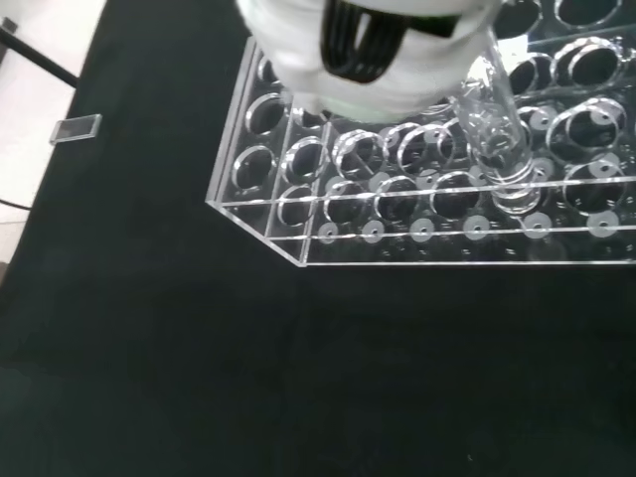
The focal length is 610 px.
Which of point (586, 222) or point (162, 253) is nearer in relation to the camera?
point (586, 222)

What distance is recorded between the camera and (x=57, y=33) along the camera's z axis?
2062mm

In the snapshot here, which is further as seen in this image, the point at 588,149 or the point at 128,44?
the point at 128,44

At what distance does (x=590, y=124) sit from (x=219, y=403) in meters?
0.206

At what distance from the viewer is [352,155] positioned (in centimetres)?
29.9

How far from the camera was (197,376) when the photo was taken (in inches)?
11.96

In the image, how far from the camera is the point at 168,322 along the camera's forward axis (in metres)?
0.327

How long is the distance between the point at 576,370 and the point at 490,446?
4.2cm

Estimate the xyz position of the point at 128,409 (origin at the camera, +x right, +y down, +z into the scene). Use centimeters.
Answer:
(-9.9, 8.8, 31.7)

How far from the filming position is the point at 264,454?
270mm

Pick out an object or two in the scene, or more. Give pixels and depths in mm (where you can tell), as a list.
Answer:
- rack (397, 204): 278 mm
- clear test tube (494, 139)

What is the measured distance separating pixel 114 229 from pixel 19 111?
1862mm

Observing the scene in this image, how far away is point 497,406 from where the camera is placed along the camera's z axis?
231mm

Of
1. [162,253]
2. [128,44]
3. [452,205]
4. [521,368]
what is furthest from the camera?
[128,44]

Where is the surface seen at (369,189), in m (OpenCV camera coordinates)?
(0.023, -0.024, 0.288)

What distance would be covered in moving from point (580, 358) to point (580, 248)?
4.2cm

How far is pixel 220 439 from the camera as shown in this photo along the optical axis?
0.283 metres

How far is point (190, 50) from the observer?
40.9 cm
